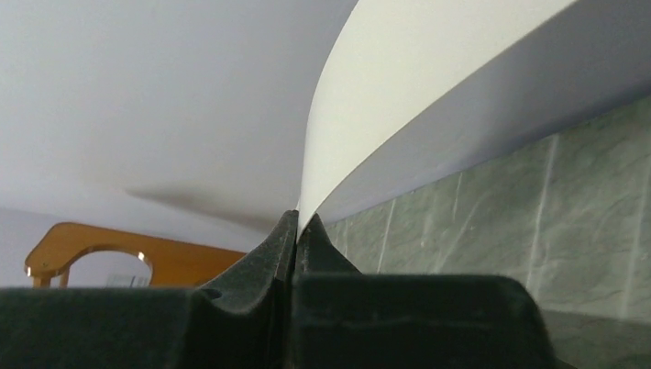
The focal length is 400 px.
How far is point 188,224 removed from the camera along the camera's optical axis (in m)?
0.65

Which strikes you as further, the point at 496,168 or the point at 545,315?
the point at 496,168

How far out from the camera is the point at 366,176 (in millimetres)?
320

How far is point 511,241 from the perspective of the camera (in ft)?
0.68

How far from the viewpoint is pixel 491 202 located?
22.8 centimetres

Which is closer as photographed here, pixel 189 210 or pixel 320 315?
pixel 320 315

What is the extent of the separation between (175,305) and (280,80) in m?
0.22

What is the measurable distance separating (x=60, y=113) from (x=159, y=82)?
0.408 ft

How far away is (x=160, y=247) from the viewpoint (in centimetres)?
54.4

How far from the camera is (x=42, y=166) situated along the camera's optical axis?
0.46 metres

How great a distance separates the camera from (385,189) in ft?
1.08

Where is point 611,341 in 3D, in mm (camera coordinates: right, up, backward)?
(108, -59, -153)

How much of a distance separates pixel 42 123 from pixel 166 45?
0.662 ft

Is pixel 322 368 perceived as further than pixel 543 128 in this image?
No

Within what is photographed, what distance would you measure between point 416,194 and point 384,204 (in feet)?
0.16

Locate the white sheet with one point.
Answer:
(399, 53)

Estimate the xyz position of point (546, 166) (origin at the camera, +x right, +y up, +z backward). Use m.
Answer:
(0.109, 0.009, -0.198)

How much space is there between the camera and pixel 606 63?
0.15 m
